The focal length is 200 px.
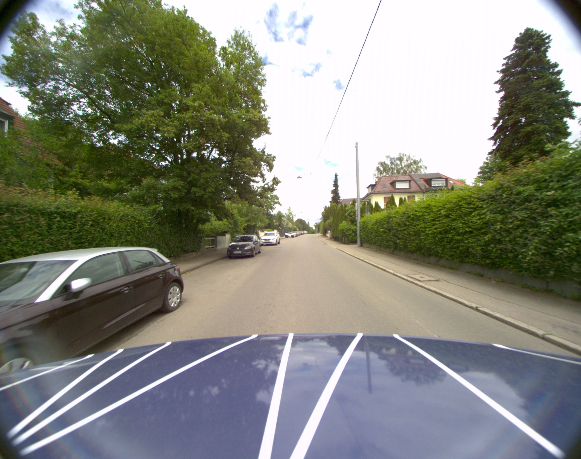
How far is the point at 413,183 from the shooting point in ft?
118

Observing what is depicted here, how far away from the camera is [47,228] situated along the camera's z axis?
508cm

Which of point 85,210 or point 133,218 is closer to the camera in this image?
point 85,210

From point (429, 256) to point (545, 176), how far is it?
450 centimetres

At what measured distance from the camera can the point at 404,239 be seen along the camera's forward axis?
9852 millimetres

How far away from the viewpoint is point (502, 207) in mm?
5129

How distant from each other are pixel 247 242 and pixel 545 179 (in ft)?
40.6

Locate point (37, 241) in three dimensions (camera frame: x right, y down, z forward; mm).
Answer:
(-6061, 223, 4874)

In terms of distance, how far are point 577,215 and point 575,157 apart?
1296 mm

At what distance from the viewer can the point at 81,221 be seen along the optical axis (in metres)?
5.84

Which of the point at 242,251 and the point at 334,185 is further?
the point at 334,185

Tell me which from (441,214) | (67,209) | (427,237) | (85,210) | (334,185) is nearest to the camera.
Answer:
(67,209)

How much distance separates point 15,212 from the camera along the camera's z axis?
178 inches

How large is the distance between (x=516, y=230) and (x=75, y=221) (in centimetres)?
1109

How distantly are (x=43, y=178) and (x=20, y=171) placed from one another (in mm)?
433

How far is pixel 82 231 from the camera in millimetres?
5875

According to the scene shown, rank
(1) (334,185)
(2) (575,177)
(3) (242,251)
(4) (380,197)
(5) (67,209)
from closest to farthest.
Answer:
(2) (575,177), (5) (67,209), (3) (242,251), (4) (380,197), (1) (334,185)

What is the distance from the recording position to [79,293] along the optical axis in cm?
262

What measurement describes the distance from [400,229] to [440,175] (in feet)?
116

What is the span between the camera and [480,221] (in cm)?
569

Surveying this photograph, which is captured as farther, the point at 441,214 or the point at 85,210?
the point at 441,214

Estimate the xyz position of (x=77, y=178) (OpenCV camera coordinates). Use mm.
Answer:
(-16412, -4053, 15657)

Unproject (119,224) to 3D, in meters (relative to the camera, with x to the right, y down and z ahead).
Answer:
(-6.10, -0.28, 7.23)
